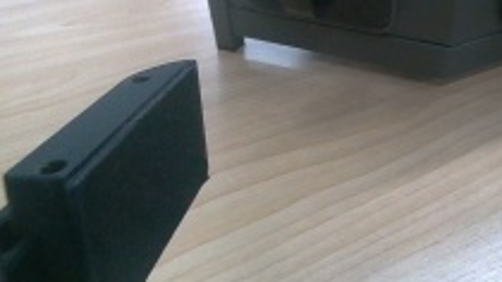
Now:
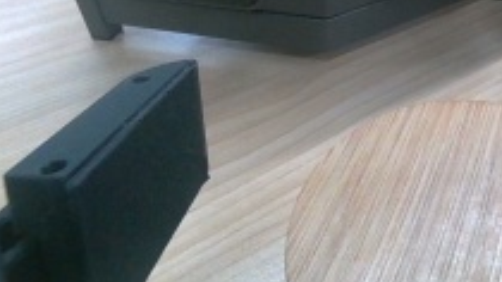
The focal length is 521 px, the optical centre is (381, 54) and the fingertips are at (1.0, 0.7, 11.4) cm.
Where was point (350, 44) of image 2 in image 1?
[464, 72]
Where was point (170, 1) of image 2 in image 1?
[308, 20]
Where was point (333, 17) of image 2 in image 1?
[455, 46]
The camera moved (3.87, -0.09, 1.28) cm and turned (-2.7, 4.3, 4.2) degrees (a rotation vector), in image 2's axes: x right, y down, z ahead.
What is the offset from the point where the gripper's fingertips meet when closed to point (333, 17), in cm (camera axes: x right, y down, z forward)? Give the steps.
Same point in image 1: (455, 46)
Lens distortion: small
Corrected for the turn = (455, 46) rotated by (2.7, -4.3, -4.2) degrees = (414, 18)
Shift in x = 414 − 333 = 81 px
Pixels from centre = 414 − 381 = 33 px
Depth = (focal length × move right − pixels from centre × move ahead) ÷ shift = (521 × 3.87 − 33 × 1.28) ÷ 81 = (2016.27 − 42.24) ÷ 81 = 1974.03 ÷ 81 = 24.4 cm
Right of the camera = (x − centre x) × depth ÷ focal length = (333 − 381) × 24.4 ÷ 521 = -2.2 cm
Down from the camera = (y − centre y) × depth ÷ focal length = (17 − 54) × 24.4 ÷ 521 = -1.7 cm
Offset = (right, down, depth) − fingertips = (-2.2, -1.7, 24.4) − (1.0, 0.7, 11.4) = (-3.2, -2.4, 13.0) cm
If I closed now, would that point be between the fingertips? no
